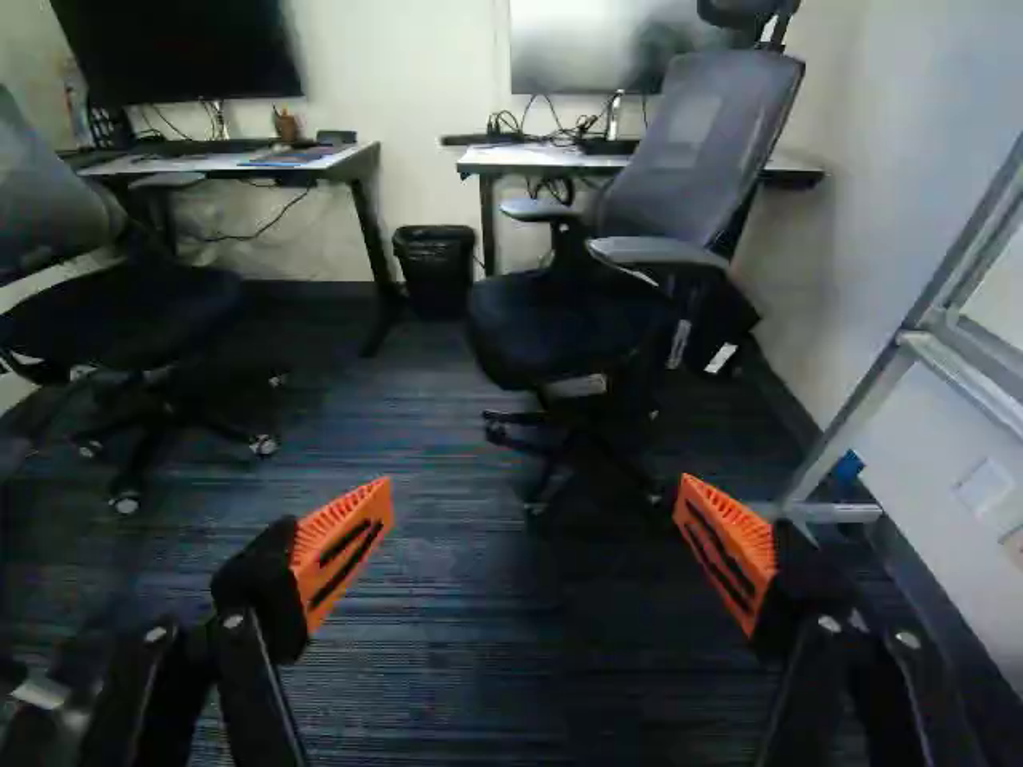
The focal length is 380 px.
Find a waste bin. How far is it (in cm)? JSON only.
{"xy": [435, 254], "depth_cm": 175.7}
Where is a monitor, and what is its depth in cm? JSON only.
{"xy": [144, 51], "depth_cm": 130.1}
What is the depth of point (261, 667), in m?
0.09
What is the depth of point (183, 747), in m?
0.09
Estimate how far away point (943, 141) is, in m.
0.87
